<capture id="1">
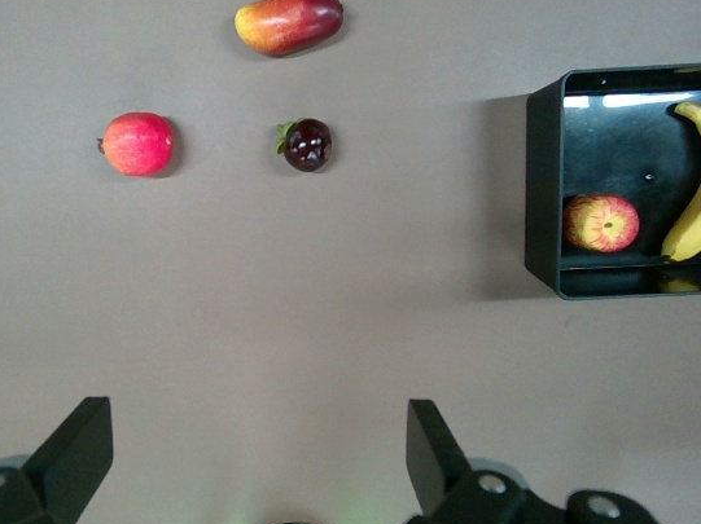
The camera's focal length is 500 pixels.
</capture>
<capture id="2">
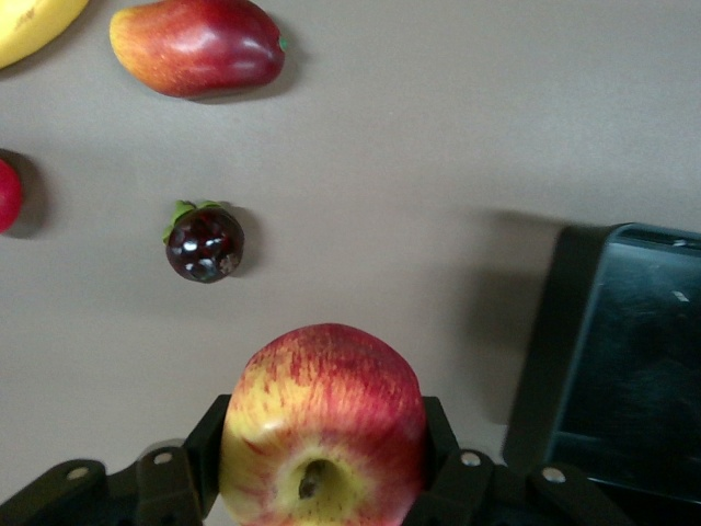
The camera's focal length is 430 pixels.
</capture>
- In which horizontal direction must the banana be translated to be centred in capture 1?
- Left.
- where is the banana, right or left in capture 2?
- Left.
